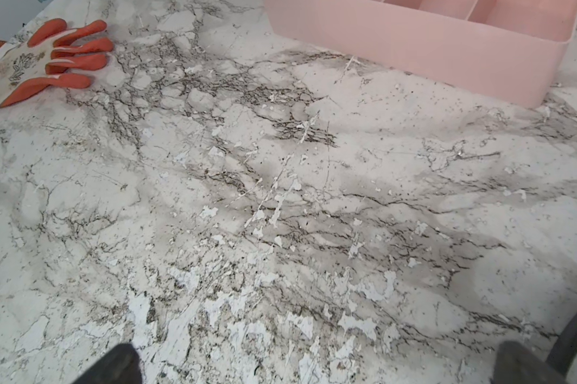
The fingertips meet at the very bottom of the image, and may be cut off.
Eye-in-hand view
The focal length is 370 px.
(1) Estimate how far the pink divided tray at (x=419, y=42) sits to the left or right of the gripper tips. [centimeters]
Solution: right by 9.5 cm
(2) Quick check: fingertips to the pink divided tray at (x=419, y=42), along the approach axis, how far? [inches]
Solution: 10.4 in
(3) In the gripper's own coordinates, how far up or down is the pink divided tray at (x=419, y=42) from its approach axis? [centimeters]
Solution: up by 2.9 cm
